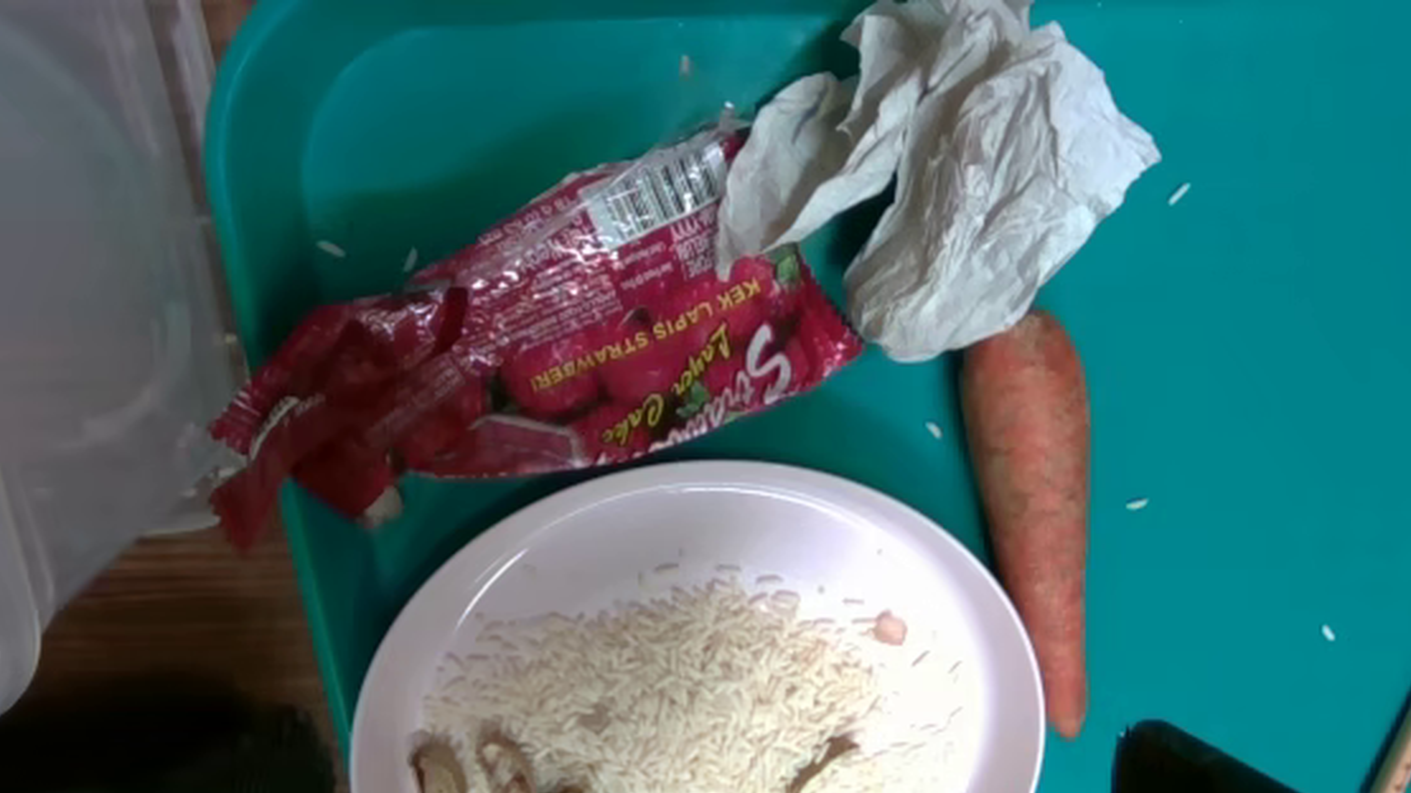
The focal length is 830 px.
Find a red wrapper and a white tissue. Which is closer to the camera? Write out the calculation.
Red wrapper: pixel (563, 352), depth ≈ 18.2 cm
White tissue: pixel (977, 113), depth ≈ 13.9 cm
Compare the depths: 13.9 < 18.2
Closer: white tissue
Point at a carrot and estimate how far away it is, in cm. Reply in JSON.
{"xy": [1020, 367], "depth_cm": 18.9}
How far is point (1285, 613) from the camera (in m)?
0.249
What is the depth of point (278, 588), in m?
0.218
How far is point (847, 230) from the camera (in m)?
0.191
